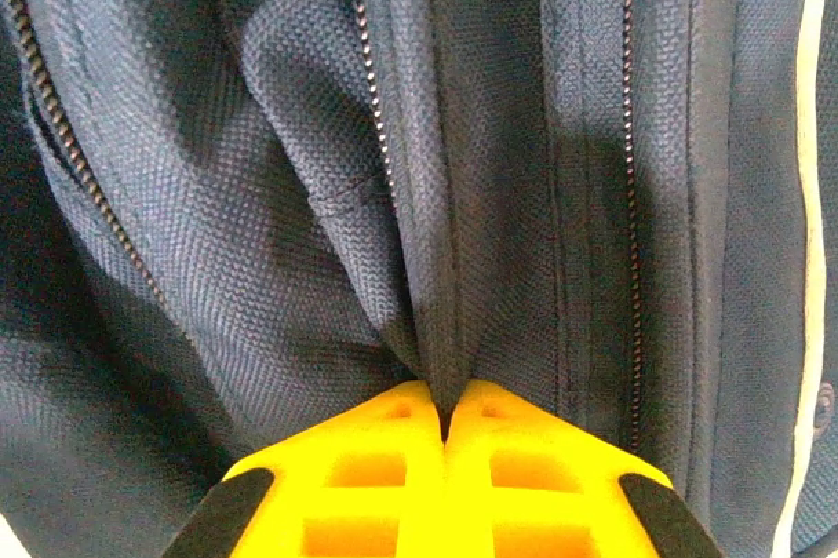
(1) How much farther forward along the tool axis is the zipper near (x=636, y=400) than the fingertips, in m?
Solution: 0.011
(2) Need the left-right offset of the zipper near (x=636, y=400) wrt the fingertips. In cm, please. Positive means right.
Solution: +3.8
